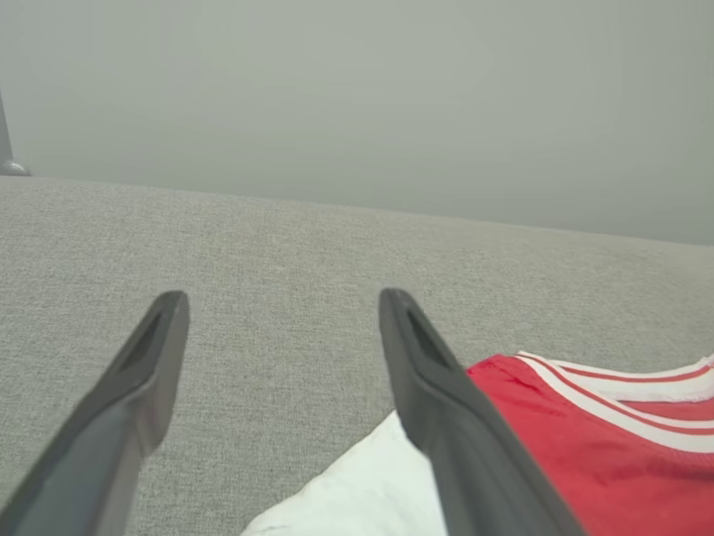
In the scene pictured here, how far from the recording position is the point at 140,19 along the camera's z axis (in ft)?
1.727

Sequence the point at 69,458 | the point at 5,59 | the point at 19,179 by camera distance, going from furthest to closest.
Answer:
1. the point at 5,59
2. the point at 19,179
3. the point at 69,458

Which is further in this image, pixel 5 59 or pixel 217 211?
pixel 5 59

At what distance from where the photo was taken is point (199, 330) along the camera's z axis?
27.0 centimetres

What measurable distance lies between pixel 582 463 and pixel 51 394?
0.860 feet

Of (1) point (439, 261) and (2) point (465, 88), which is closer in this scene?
(1) point (439, 261)

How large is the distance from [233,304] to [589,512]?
0.209m

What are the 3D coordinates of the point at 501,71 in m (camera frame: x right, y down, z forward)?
(0.172, -0.238, 0.629)

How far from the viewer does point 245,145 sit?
638 millimetres

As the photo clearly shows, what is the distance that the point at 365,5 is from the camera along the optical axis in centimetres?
55.9

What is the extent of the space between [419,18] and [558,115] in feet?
0.743

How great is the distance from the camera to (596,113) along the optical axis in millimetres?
680

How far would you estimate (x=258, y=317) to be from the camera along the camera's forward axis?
0.952 feet

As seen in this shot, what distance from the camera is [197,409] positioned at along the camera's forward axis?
22.8cm

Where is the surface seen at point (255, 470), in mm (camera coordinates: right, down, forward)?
(-46, 91, 213)

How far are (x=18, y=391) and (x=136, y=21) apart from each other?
0.481 metres

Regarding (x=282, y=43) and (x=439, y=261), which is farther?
(x=282, y=43)

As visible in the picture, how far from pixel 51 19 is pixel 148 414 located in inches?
24.76

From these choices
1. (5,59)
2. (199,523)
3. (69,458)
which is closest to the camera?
(69,458)

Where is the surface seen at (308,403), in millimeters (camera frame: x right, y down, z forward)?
(-25, 70, 249)

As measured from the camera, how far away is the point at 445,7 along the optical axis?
57.3cm

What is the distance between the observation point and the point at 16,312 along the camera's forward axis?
0.246 meters

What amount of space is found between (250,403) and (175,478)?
0.171ft
